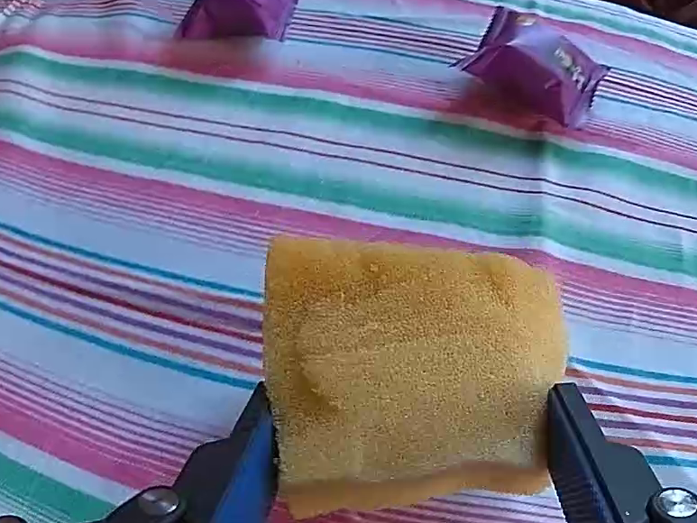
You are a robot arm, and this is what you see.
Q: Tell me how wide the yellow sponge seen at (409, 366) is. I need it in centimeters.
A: approximately 6.5 cm
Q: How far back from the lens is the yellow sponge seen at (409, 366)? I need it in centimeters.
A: approximately 11.3 cm
